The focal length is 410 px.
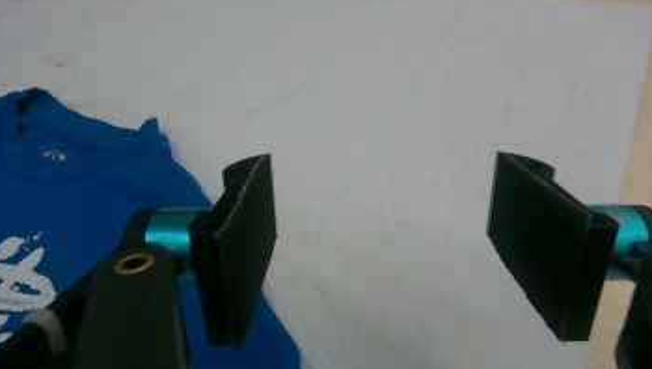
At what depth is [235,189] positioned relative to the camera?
0.089 m

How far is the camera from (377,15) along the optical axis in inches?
12.61

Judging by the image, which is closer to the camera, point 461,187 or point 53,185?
point 461,187

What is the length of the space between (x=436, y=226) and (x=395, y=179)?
35 mm

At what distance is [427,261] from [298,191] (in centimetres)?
7.8

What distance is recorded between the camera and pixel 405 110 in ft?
0.797

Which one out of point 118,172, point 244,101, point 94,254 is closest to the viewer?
point 94,254

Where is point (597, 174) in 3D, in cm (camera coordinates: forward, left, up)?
(19.0, -13.2, 0.5)

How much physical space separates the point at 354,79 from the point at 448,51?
0.221ft

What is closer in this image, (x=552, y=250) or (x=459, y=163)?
(x=552, y=250)

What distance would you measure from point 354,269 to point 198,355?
0.242 ft

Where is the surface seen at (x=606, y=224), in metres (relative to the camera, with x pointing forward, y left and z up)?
(0.071, -0.051, -0.007)

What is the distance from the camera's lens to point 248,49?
32.1 cm

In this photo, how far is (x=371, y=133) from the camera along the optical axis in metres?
0.236

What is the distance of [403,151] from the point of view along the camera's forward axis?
222 millimetres

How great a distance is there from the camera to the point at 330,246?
0.629 feet

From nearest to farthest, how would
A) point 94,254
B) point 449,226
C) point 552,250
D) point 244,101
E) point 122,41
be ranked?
point 552,250 < point 449,226 < point 94,254 < point 244,101 < point 122,41

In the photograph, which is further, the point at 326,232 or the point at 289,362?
the point at 326,232

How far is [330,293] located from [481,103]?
0.472ft

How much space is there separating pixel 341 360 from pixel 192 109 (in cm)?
19.9

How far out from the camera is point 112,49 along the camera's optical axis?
36.0 cm

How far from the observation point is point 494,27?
28.3cm

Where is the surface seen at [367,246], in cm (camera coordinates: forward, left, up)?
(18.8, -2.0, -2.9)
